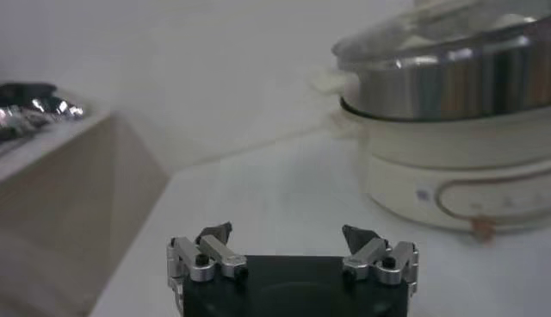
[request] From the viewpoint of this shot, is the point at (312, 114) under 42 cm away? True or false?
[reply] False.
[request] Quick one: depth of the point at (122, 293)? Give it in centimeters.
[reply] 40.9
[request] At what distance from the camera does the point at (92, 203) appear? Give it in centimeters.
[reply] 79.6
[request] Going by depth from the camera, is the point at (105, 299) the nearer one relative to the point at (246, 192)? True or false?
[reply] True.
[request] In the actual world, the point at (105, 299) is how far from the point at (246, 192)? Give it in centimeters.
[reply] 27.4
[request] Judging by depth only, is the point at (82, 105) nearer to the viewer than the point at (461, 250)? True or false?
[reply] False.
